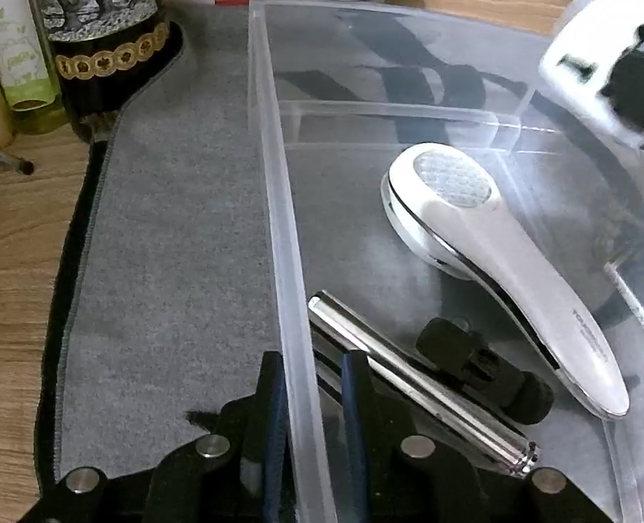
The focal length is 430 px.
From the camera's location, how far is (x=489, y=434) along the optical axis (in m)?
0.134

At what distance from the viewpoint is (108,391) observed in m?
0.143

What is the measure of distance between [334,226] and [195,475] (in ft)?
0.460

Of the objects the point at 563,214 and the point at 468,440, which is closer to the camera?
the point at 468,440

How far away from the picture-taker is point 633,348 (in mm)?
178

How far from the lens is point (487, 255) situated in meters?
0.158

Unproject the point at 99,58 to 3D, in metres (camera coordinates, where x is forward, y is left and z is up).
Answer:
(0.170, 0.108, 0.099)

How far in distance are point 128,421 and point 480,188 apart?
16.5 cm

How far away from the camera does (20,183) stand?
0.203 m

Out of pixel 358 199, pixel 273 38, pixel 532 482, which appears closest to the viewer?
pixel 532 482

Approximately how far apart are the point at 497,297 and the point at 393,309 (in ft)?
0.141

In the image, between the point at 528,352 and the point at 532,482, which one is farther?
the point at 528,352

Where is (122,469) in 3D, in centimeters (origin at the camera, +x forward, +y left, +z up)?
(12.8, 7.1, -7.5)

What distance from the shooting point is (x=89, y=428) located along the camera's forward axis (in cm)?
13.4

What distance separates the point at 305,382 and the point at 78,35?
18.6 cm

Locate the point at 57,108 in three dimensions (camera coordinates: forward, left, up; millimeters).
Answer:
(215, 163, 95)

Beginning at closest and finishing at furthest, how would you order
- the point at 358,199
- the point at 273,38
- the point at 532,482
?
the point at 532,482 < the point at 273,38 < the point at 358,199

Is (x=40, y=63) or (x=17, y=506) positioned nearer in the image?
(x=17, y=506)

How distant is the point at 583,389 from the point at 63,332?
0.219 m

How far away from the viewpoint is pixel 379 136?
0.223 metres

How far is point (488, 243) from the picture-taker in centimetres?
15.8

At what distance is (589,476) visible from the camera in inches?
5.62

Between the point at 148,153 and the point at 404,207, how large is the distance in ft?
0.424
